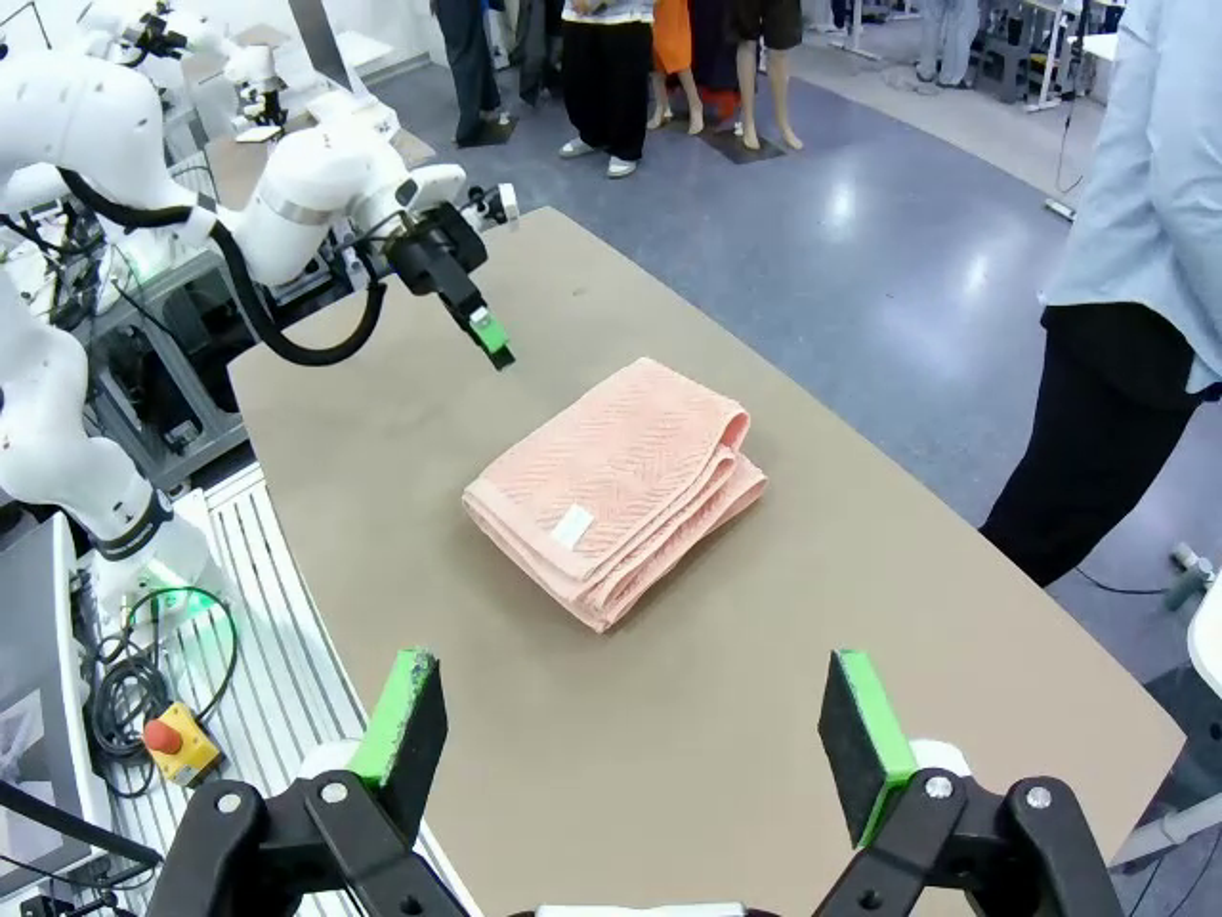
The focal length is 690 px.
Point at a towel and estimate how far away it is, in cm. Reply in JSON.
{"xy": [600, 501], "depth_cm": 63.6}
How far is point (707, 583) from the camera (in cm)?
64.6
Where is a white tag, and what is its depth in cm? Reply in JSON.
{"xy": [569, 526], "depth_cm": 62.1}
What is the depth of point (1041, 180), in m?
2.792
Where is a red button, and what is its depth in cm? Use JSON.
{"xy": [163, 740], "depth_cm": 62.4}
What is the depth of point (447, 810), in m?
0.528
